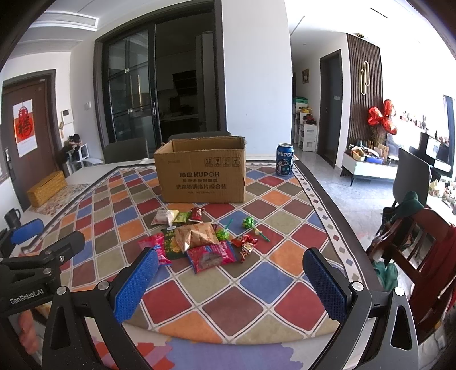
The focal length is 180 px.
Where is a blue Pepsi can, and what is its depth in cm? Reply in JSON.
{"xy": [285, 152], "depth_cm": 57.0}
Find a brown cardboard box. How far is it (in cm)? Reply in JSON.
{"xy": [203, 170], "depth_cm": 42.2}
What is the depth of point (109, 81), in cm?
136.2
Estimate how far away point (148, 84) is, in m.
1.42
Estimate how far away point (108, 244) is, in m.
0.34
